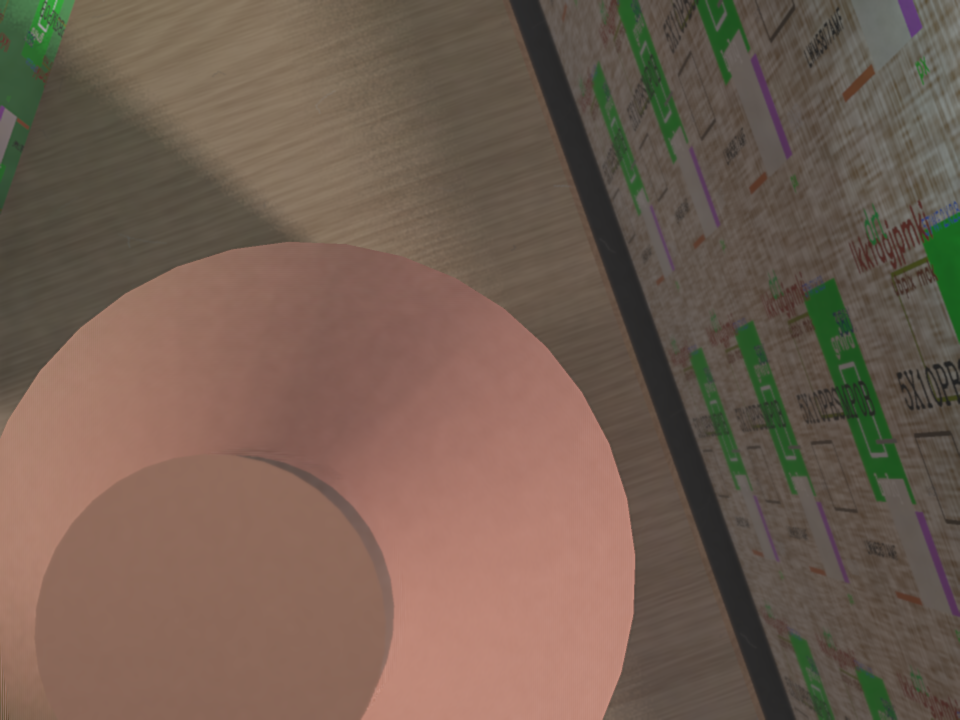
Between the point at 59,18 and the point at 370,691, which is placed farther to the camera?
the point at 59,18

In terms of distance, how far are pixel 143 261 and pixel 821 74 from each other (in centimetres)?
23.6

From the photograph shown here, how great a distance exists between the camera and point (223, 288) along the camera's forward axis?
0.697 feet

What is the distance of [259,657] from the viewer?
144mm

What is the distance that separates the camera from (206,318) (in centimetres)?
20.5

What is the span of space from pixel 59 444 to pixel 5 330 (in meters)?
0.27

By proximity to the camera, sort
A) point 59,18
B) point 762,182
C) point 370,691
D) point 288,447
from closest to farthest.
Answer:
point 370,691 < point 288,447 < point 59,18 < point 762,182

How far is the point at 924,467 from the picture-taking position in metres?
0.60

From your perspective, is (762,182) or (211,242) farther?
(762,182)

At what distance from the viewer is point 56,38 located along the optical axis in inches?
17.99

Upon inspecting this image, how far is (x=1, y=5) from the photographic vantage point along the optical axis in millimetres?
409

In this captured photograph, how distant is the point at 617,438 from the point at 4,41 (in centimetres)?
18.9

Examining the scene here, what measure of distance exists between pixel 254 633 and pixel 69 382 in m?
0.08

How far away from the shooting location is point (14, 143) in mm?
451

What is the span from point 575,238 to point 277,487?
321 mm

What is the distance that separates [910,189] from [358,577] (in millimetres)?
392

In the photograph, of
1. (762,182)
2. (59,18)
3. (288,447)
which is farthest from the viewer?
(762,182)

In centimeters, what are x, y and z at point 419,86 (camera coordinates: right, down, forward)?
(-1.7, -7.5, 46.2)

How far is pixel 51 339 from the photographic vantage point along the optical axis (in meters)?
0.46

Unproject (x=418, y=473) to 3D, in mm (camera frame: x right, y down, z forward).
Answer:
(-7, 12, 181)

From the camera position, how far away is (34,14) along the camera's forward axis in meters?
0.43

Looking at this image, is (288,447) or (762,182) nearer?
(288,447)

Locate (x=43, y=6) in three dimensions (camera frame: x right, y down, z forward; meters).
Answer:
(-0.114, -0.092, 0.438)
